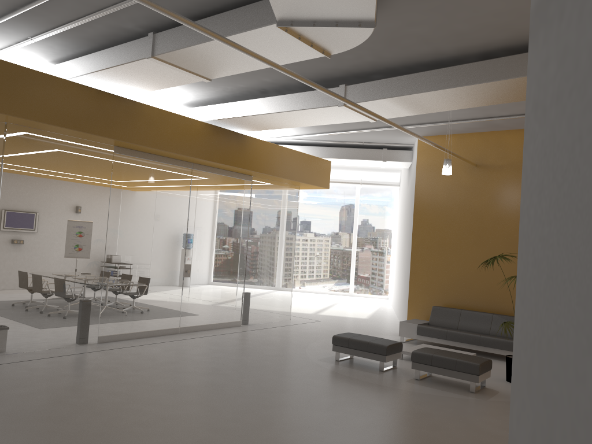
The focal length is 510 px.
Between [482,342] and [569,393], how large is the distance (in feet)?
23.9

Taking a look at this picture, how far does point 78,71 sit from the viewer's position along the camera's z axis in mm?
7604

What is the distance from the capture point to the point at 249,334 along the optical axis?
33.5 ft

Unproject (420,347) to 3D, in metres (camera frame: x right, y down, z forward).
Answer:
(2.24, 2.27, 9.26)

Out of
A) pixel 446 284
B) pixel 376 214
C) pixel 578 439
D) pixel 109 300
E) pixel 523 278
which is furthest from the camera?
pixel 376 214

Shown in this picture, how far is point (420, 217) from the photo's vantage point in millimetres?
11554

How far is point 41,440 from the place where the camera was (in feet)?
14.6

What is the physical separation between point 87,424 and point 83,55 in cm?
549

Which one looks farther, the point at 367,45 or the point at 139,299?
the point at 139,299

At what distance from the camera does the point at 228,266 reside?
424 inches

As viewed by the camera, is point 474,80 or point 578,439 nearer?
point 578,439

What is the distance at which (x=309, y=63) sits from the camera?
7479mm

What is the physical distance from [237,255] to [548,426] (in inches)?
337

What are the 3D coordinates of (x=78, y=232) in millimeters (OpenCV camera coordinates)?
(-3440, 169, 8103)

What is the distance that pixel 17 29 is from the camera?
6.98m

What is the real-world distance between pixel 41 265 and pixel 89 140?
82.1 inches

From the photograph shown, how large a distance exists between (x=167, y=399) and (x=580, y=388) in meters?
4.54

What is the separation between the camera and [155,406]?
554 cm

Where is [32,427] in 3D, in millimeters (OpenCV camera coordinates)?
(-2432, 1898, 4736)

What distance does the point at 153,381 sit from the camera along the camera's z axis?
21.2 feet

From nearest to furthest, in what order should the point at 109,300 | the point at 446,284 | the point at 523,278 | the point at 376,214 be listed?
the point at 523,278 < the point at 109,300 < the point at 446,284 < the point at 376,214

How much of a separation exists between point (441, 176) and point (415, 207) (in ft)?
2.99
